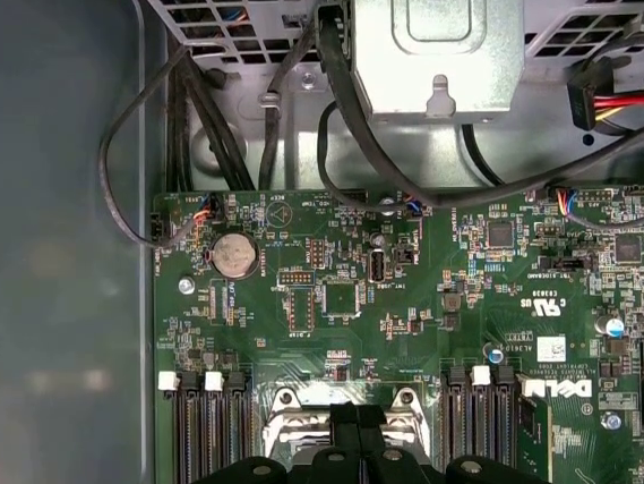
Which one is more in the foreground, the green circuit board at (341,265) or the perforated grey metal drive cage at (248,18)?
the perforated grey metal drive cage

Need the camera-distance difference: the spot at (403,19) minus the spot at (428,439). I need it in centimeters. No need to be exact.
-7 centimeters

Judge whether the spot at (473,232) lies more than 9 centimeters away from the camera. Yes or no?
yes

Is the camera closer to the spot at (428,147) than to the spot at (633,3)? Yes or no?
no

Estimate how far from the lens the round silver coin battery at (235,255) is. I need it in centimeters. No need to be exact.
20 centimeters

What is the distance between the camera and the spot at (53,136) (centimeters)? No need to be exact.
15 centimeters

